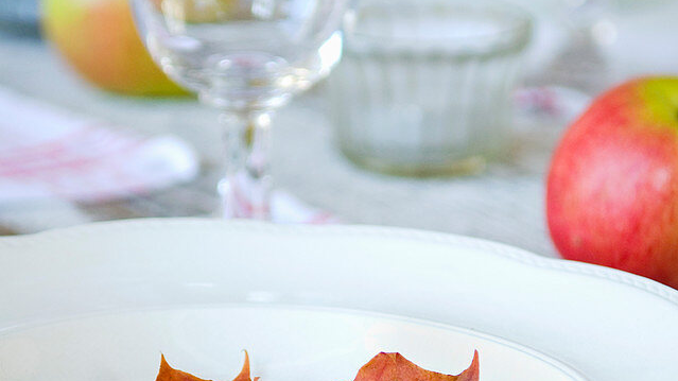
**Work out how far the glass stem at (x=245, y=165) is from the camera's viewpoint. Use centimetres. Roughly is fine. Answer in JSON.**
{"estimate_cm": 63}

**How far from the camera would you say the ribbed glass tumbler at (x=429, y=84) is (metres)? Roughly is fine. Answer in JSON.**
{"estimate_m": 0.70}

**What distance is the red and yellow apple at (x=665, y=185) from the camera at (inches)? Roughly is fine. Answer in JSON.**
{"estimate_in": 24}

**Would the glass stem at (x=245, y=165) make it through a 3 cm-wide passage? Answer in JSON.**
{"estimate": true}

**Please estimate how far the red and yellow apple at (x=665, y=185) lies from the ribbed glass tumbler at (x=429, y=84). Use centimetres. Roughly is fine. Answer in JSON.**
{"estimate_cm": 13}

